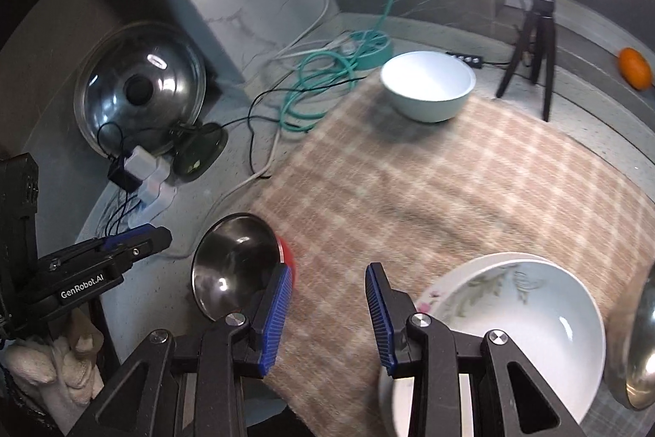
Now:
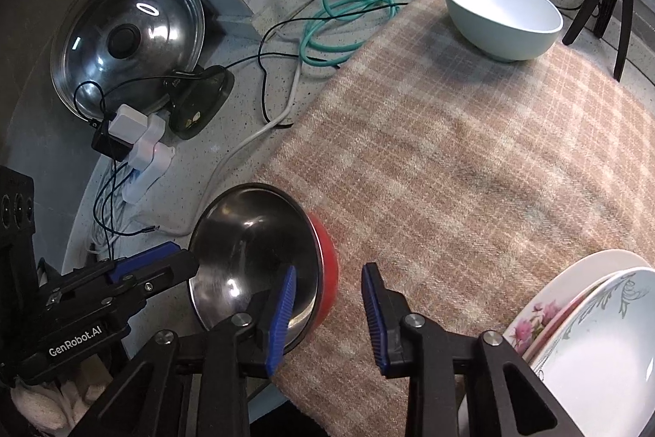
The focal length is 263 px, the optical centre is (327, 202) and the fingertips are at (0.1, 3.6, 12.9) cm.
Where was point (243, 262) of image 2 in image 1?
[232, 268]
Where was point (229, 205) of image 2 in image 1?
[226, 226]
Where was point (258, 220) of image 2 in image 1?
[245, 239]
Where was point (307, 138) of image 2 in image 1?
[280, 186]
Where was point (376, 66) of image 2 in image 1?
[332, 133]
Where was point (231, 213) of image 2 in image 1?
[225, 232]
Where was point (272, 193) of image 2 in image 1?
[256, 220]
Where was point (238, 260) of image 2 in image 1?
[228, 267]
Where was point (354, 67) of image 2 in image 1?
[316, 135]
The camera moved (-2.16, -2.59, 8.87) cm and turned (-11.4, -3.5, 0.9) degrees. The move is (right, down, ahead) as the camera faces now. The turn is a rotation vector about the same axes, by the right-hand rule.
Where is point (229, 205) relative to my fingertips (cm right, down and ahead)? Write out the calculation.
Match in image 1: (226, 226)
Lens distortion: too large to triangulate
Estimated depth ≈ 17.0 cm
Right of the camera ≈ -6.7 cm
Down from the camera ≈ 0.2 cm
Offset = (right, down, depth) − fingertips = (-6.7, 0.2, 17.0) − (0.1, 3.6, 12.9) = (-6.8, -3.4, 4.1) cm
Between the fingers? no
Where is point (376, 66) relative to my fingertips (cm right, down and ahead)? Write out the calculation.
Match in image 1: (332, 133)
Lens distortion: too large to triangulate
Estimated depth ≈ 21.5 cm
Right of the camera ≈ 4.5 cm
Down from the camera ≈ -12.5 cm
Offset = (right, down, depth) − fingertips = (4.5, -12.5, 21.5) − (0.1, 3.6, 12.9) = (4.4, -16.1, 8.6) cm
Between the fingers? no
